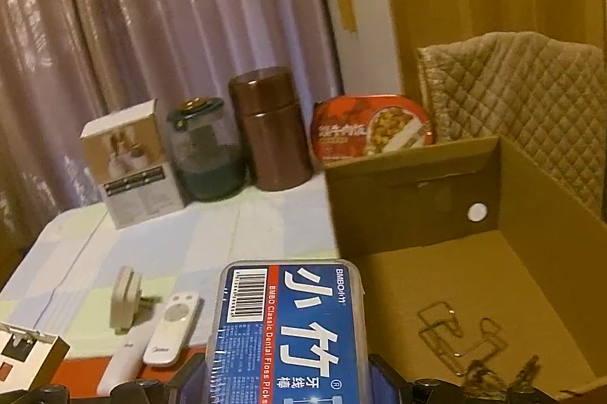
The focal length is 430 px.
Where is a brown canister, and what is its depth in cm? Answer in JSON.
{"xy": [264, 96], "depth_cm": 64.5}
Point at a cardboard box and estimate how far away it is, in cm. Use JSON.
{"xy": [122, 148], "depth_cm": 66.1}
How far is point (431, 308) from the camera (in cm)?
42.9
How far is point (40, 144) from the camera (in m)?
1.581
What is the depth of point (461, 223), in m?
0.498
